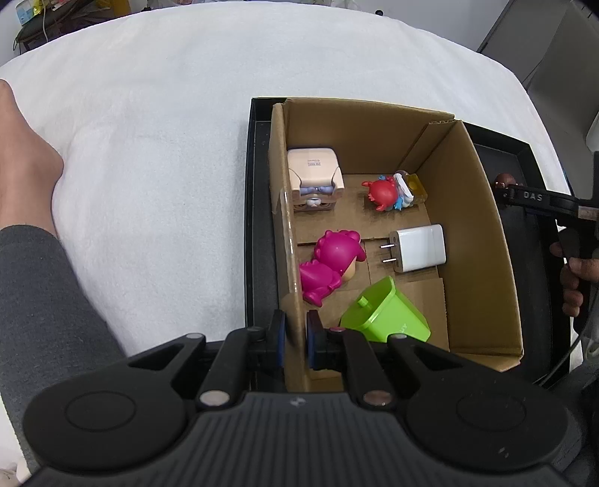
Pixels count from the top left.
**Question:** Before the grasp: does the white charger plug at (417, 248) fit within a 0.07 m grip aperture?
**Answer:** yes

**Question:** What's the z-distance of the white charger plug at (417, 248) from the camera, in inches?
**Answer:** 9.1 in

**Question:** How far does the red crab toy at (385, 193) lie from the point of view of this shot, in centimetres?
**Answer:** 23.4 cm

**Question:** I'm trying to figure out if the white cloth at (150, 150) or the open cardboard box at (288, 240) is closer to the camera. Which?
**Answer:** the open cardboard box

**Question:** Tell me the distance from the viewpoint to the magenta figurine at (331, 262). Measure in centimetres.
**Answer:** 20.8 cm

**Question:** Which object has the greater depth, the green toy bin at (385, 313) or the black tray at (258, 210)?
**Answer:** the black tray

